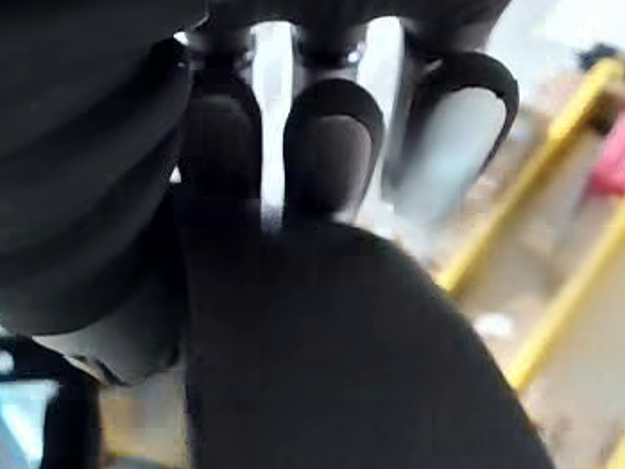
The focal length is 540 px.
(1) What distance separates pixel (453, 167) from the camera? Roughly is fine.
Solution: 11cm
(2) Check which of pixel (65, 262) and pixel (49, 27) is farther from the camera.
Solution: pixel (65, 262)
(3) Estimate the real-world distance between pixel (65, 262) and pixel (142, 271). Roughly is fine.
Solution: 2cm
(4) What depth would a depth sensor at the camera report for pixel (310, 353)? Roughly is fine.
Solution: 7cm
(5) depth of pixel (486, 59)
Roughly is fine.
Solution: 10cm
